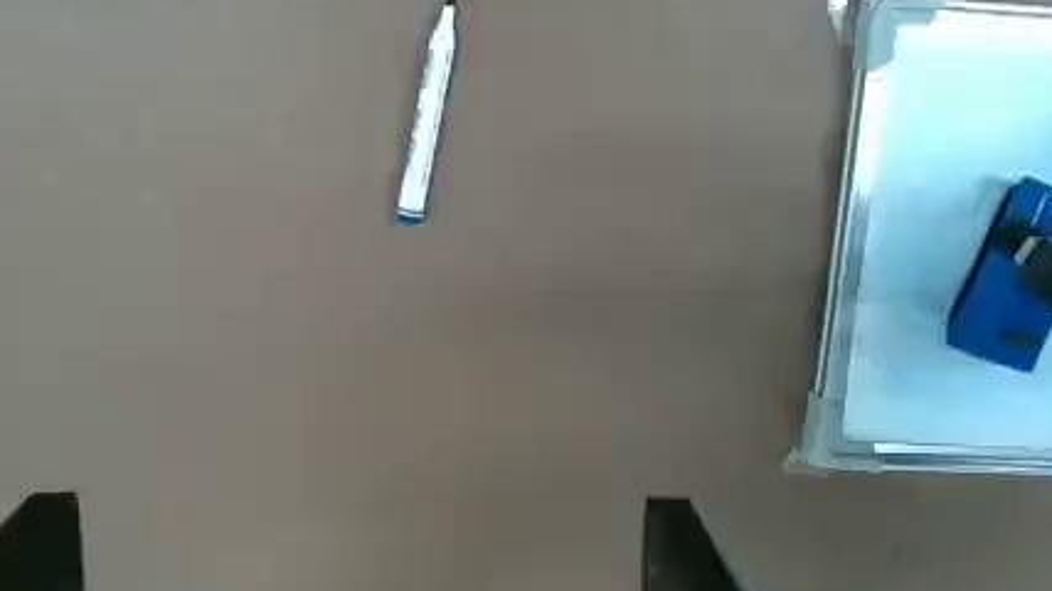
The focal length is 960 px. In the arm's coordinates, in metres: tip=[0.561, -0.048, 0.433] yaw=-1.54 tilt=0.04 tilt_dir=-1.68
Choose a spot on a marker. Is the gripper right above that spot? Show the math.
Marker: at (444, 38)
Where the gripper would land: (391, 191)
Gap right in the picture ≈ 0.032 m
Gap up in the picture ≈ 0.092 m
Picture right, in the arm's axes = (cos(yaw), sin(yaw)) = (cos(-1.54), sin(-1.54)) = (0.031, -1.000)
Picture up, in the arm's axes = (-sin(yaw), cos(yaw)) = (1.000, 0.031)
Move = gap right × picture right + gap up × picture up = 0.032 × (0.031, -1.000) + 0.092 × (1.000, 0.031) = (0.093, -0.029) m
Goal = tip + move = (0.561, -0.048) + (0.093, -0.029) = (0.654, -0.077) m
Length of the move = √(0.093² + (-0.029)²) = 0.097 m
Lined up (within 0.02 m)? 0.097 ≥ 0.02, so no
